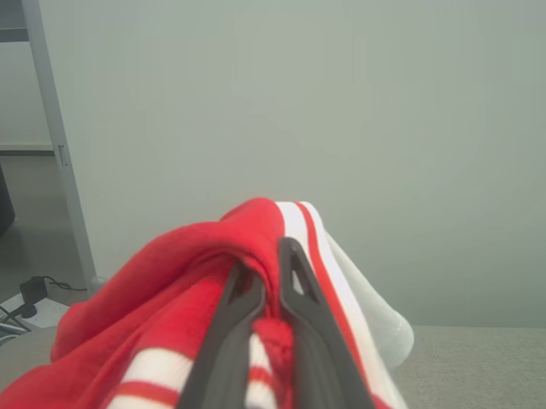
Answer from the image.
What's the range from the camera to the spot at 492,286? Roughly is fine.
I'd estimate 0.65 meters.
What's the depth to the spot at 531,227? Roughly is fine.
0.60 meters.
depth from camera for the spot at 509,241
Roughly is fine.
The depth is 0.61 meters.
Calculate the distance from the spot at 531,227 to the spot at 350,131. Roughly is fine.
I get 0.36 meters.
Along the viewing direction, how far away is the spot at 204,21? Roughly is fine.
Approximately 0.52 meters.
